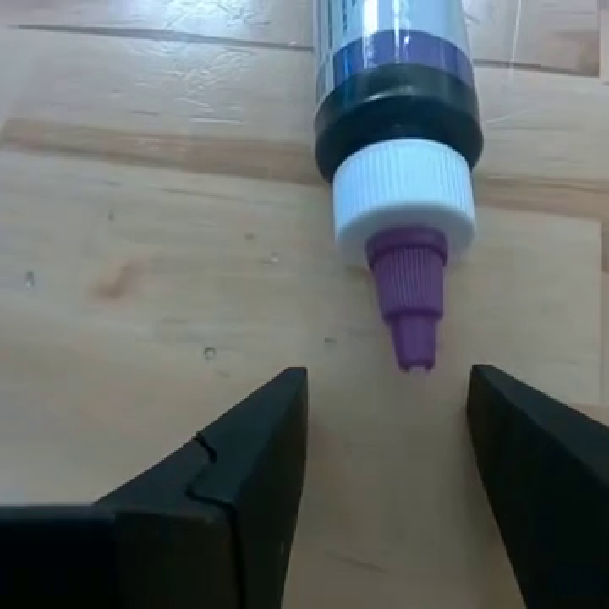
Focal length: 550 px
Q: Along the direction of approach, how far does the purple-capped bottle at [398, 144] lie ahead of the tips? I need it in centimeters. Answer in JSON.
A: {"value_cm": 0.7}
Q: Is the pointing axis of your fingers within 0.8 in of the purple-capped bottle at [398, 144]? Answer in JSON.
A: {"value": false}
